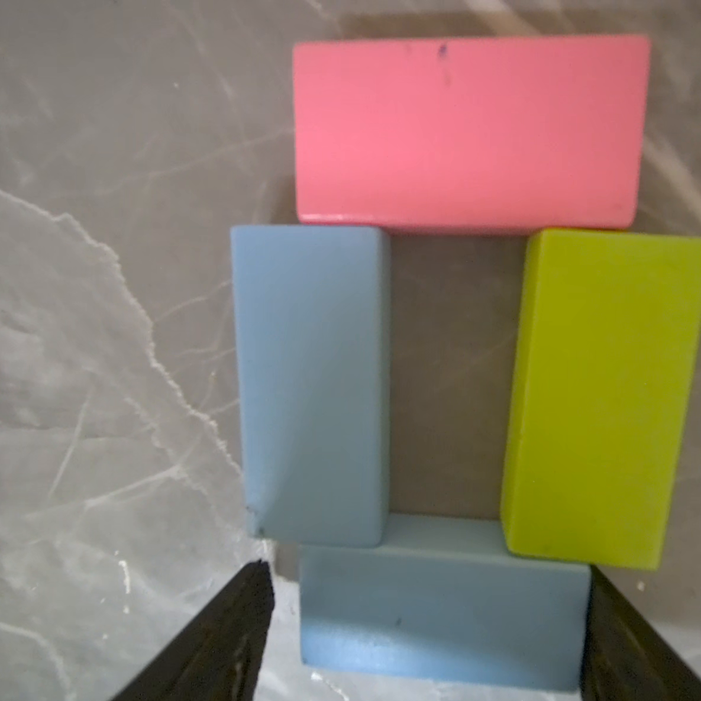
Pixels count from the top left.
<question>Tell me how far the end effector's fingertips are from the pink block. Use centimeters.</question>
<answer>9 cm.</answer>
<question>How far does the light blue bar lie from the point of view of this shot (centimeters)?</question>
<answer>9 cm.</answer>
